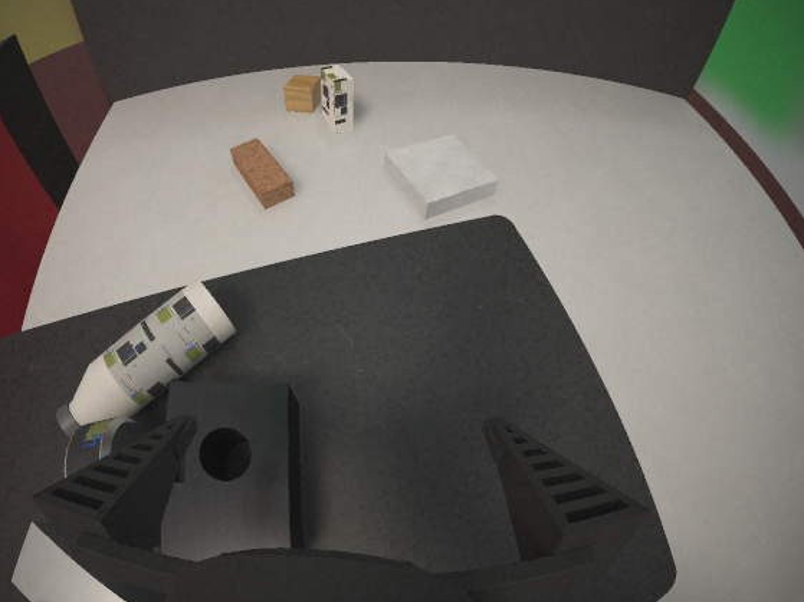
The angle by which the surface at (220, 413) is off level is 0 degrees.
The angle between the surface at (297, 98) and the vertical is 0 degrees.
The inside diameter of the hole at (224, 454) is 3 cm.
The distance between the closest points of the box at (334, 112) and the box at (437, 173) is 8 cm.
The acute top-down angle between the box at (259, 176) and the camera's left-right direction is 53 degrees.
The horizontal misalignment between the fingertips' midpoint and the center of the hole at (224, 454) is 7 cm.
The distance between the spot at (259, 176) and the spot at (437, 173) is 17 cm.
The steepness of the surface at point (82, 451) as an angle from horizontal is 20 degrees.
